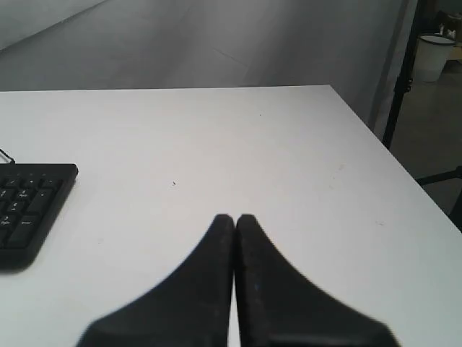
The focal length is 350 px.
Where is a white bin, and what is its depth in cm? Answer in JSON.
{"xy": [437, 54], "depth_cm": 294.8}
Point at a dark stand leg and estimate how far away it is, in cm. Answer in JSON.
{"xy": [401, 80], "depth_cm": 92.8}
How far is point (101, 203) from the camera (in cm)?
39.1
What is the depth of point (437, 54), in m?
2.947
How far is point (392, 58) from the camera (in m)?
0.931
